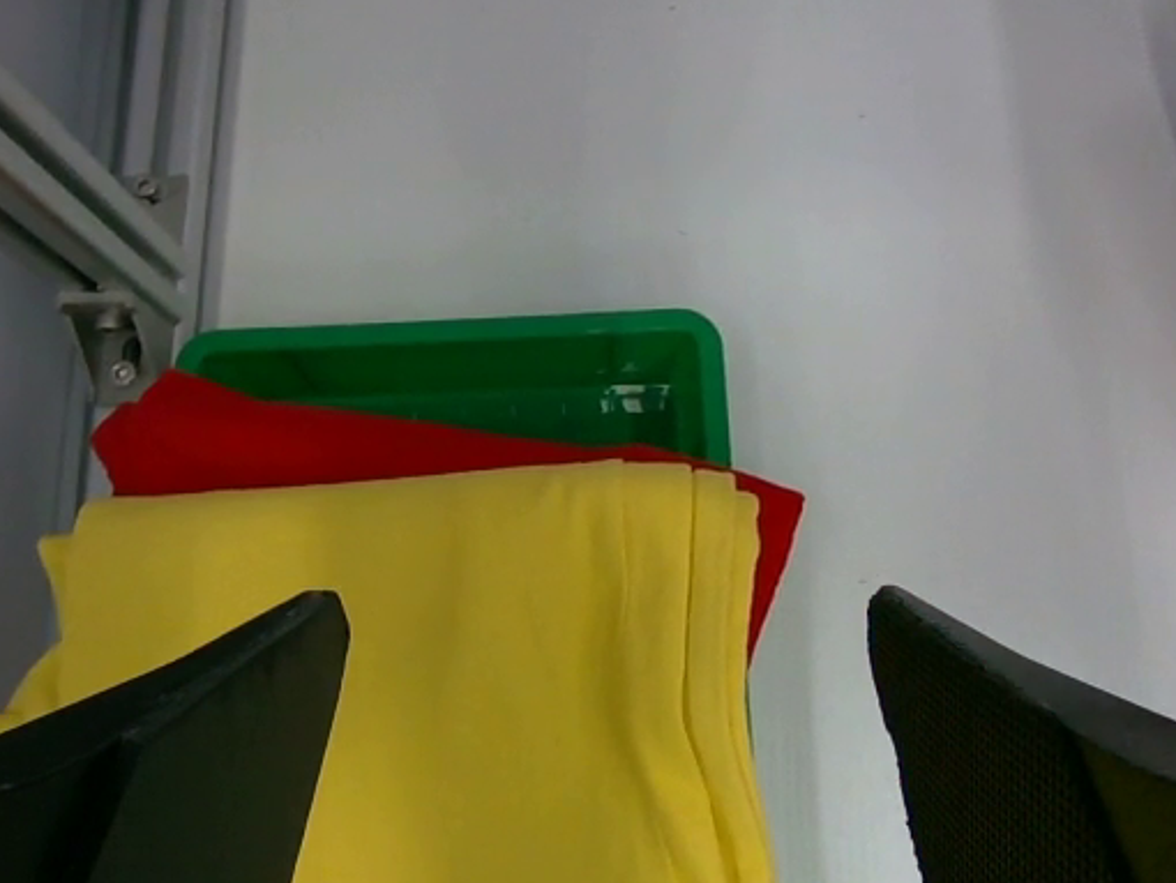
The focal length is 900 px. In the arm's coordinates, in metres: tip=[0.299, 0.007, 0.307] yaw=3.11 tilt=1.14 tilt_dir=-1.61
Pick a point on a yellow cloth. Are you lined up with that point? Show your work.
Yellow cloth: at (538, 856)
Going straight down, the gripper lands at: (605, 680)
Gap right in the image ≈ -0.025 m
Gap up in the image ≈ -0.062 m
Image right, in the arm's axes = (cos(yaw), sin(yaw)) = (cos(3.11), sin(3.11)) = (-1.000, 0.032)
Image up, in the arm's axes = (-sin(yaw), cos(yaw)) = (-0.032, -1.000)
Move = gap right × image right + gap up × image up = -0.025 × (-1.000, 0.032) + (-0.062) × (-0.032, -1.000) = (0.027, 0.061) m
New position = tip + move = (0.299, 0.007) + (0.027, 0.061) = (0.326, 0.068) m
Length of the move = √(0.027² + 0.061²) = 0.067 m
Lined up (within 0.02 m)? 0.067 ≥ 0.02, so no
